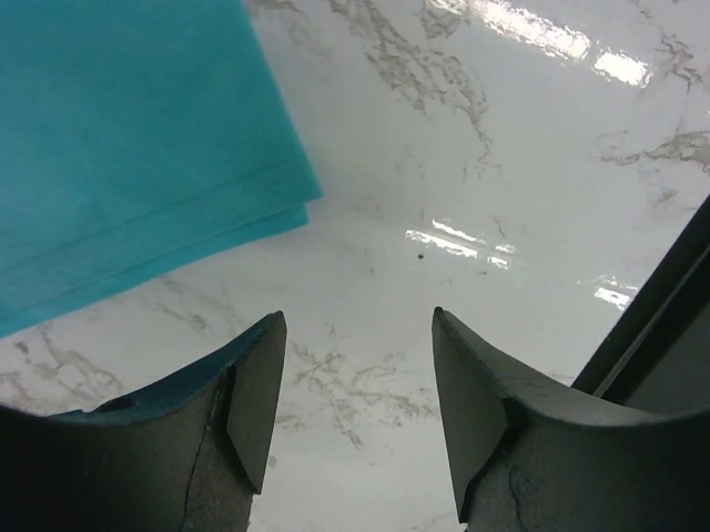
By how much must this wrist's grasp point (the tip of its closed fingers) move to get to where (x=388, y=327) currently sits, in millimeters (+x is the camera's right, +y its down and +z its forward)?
(15, 11, 70)

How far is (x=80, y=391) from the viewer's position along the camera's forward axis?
240 millimetres

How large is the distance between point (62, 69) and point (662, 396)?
321mm

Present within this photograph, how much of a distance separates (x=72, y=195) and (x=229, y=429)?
0.155 metres

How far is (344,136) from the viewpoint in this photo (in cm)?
17.9

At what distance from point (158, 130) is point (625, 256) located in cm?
21.4

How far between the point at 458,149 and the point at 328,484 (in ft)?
0.705

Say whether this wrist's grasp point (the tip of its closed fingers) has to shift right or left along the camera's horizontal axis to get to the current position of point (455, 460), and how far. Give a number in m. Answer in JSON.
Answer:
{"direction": "right", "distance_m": 0.027}

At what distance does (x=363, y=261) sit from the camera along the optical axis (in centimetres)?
20.3

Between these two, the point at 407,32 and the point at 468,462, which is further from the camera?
the point at 407,32

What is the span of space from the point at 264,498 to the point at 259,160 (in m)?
0.216

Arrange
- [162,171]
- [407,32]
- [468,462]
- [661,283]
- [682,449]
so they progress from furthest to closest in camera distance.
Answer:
[661,283] → [162,171] → [407,32] → [468,462] → [682,449]

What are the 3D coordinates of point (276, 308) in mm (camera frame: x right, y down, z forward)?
(-42, 20, 215)

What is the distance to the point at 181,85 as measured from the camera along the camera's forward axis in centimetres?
16.9

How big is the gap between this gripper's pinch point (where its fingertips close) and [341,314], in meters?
0.067

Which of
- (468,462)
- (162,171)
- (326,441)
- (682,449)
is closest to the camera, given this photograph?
(682,449)

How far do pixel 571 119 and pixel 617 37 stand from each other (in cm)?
3.2

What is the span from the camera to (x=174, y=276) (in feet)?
0.680

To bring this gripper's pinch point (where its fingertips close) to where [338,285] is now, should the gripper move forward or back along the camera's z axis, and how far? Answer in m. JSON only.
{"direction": "forward", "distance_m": 0.060}

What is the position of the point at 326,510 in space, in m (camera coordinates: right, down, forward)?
(-0.023, 0.158, 0.281)

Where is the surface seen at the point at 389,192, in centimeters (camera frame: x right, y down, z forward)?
(1.2, -3.3, 18.9)

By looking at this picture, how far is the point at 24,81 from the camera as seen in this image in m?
0.165

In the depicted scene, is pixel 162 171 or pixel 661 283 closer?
pixel 162 171

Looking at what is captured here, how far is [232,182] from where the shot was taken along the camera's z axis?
0.186 meters

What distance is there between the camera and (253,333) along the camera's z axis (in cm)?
12.1

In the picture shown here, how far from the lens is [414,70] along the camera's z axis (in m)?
0.167

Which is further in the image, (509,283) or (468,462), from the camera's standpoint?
(509,283)
